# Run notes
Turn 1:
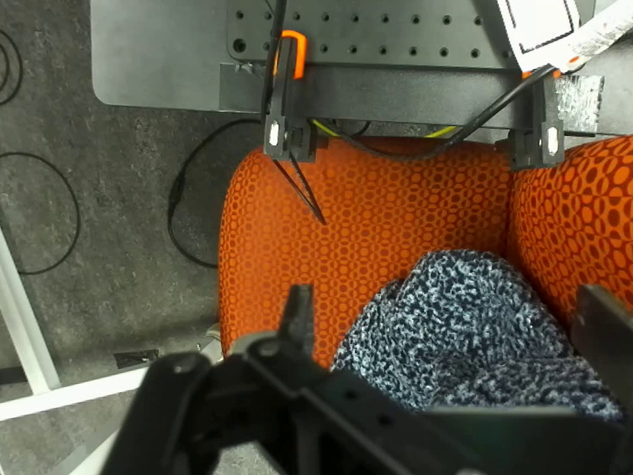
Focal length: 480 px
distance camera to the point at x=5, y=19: 1.29 m
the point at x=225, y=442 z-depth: 0.12 m
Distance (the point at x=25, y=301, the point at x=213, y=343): 0.58 m
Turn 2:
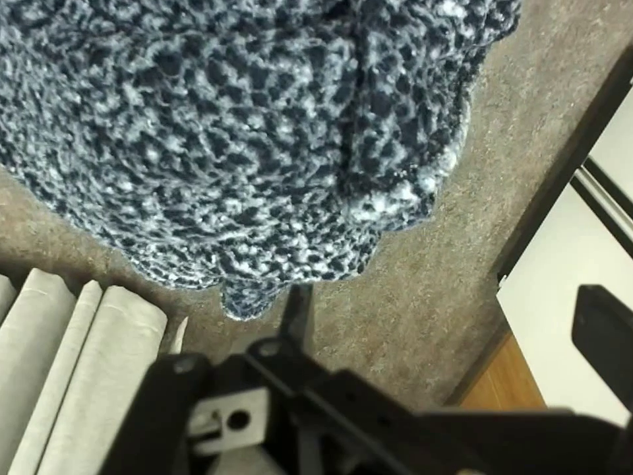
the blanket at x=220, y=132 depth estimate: 0.23 m
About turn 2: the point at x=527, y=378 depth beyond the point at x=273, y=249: 1.37 m
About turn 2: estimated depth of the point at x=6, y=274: 1.70 m
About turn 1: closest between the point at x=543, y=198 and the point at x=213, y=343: the point at x=543, y=198
